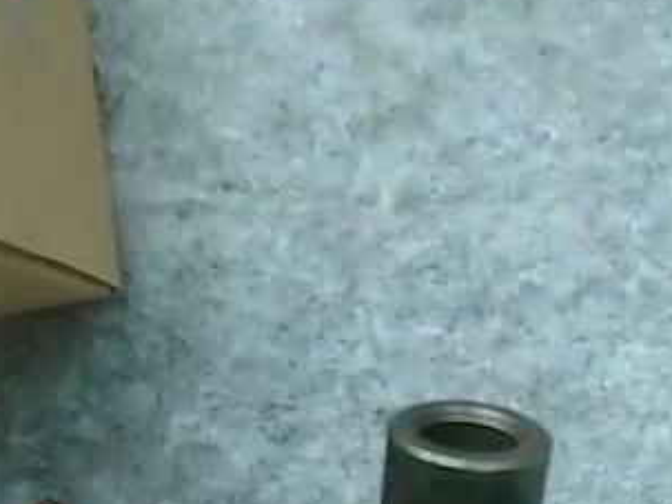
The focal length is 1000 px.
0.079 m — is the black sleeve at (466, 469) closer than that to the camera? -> No
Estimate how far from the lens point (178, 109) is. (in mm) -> Approximately 193 mm
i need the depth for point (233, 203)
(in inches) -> Approximately 7.4 in
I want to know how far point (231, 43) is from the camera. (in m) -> Approximately 0.193 m
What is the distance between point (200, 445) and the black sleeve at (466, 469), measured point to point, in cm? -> Approximately 8.7 cm
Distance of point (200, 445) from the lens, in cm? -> Approximately 18.0 cm
